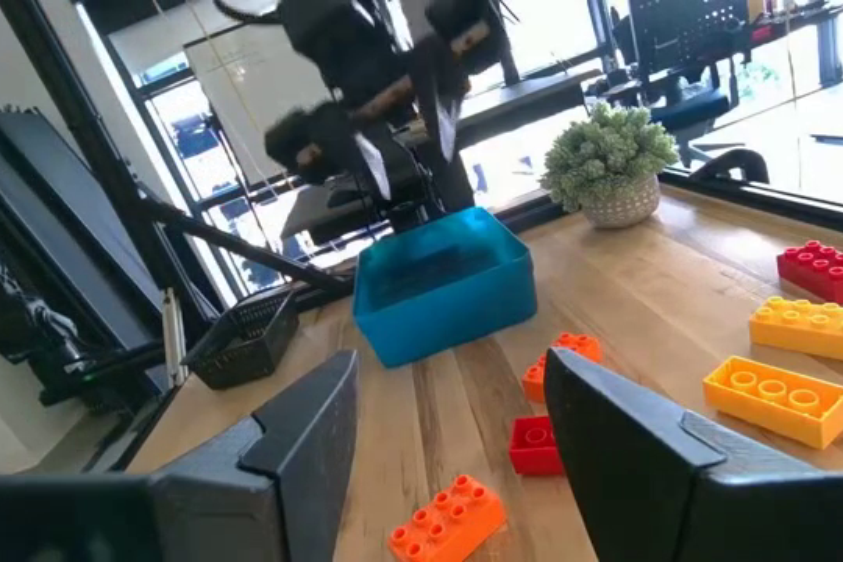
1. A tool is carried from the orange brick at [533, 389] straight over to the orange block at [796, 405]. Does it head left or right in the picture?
right
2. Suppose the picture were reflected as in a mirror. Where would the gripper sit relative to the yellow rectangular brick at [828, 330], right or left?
right
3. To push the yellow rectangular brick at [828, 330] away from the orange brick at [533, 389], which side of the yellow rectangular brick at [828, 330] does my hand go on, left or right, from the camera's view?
left
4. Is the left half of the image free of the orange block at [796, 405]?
yes
